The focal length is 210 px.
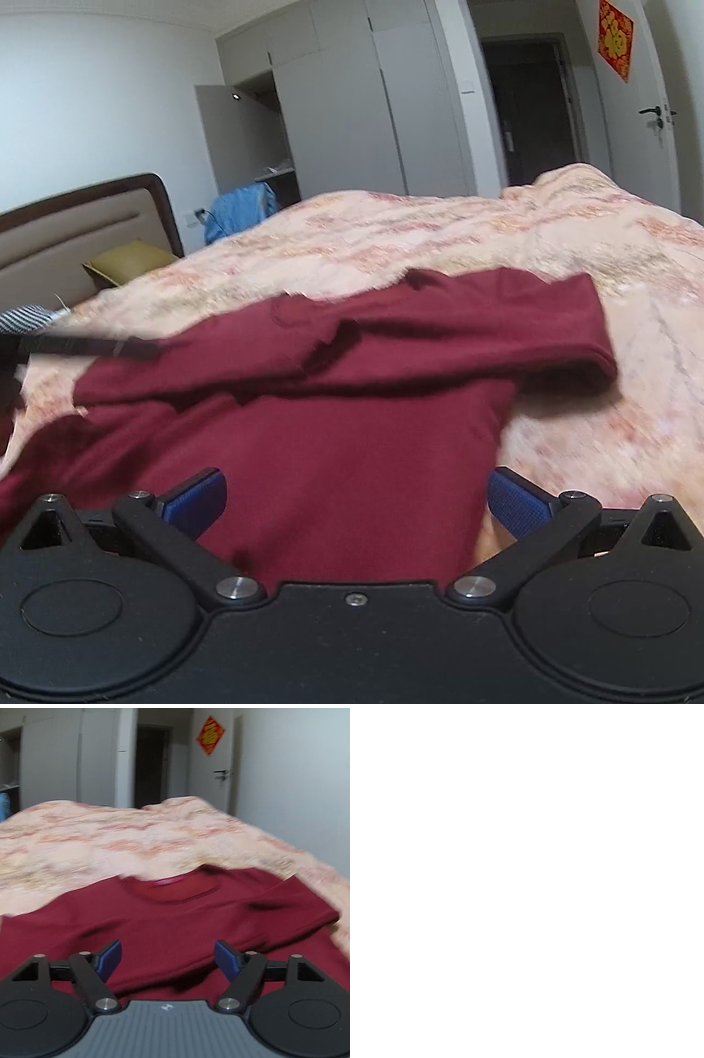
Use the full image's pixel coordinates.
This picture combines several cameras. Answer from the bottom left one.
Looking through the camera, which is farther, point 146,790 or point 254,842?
point 146,790

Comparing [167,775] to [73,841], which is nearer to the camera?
[73,841]

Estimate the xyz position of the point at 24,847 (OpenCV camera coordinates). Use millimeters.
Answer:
(-500, -129, 565)

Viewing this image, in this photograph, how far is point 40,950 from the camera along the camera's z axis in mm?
188

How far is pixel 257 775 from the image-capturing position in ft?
6.523

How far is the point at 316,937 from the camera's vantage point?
242 millimetres

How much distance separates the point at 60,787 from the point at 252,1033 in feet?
9.367

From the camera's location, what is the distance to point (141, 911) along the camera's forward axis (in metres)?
0.291

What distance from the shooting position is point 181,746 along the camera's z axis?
341.3 centimetres

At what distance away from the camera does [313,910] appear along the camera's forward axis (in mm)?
298

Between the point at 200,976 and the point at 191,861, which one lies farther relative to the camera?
the point at 191,861

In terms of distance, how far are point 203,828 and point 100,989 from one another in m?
0.811

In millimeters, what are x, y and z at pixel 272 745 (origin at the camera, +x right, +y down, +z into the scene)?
(1020, -1441, 1667)

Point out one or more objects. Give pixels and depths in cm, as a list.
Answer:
- peach floral bedspread (109,844): 60.2 cm
- white door (218,771): 206.1 cm

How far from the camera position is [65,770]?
2091mm

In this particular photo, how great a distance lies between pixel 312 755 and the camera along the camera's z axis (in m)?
1.271

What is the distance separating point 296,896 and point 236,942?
18.8 centimetres

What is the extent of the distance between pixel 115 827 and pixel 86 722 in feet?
7.353
